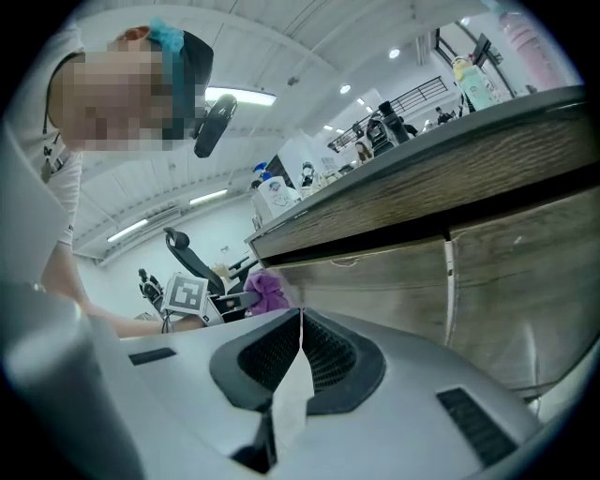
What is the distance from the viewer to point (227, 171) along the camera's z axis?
11.636 ft

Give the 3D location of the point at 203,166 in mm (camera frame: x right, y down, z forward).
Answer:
(-2259, -1735, 2734)

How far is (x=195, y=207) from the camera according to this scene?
409.0cm

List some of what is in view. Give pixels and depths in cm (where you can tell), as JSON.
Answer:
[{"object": "wood-grain cabinet doors", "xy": [525, 282]}, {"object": "overhanging dark-topped bench", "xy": [412, 151], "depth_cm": 8.5}]

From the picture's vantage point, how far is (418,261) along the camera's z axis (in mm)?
128

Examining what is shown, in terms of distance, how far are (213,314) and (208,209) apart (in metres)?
5.26

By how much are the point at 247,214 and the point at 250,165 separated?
6.015ft

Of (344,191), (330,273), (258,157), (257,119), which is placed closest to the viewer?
(344,191)

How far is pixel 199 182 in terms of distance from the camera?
3.19 m

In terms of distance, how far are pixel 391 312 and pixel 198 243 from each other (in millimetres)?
5266

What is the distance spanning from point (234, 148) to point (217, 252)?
3.31 m

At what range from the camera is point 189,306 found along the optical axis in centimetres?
18.2

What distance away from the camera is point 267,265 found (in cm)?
36.3

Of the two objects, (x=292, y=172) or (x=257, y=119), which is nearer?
(x=257, y=119)

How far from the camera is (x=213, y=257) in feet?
14.26

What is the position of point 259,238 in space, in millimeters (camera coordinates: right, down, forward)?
(-96, -4, 326)

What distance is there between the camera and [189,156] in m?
2.15
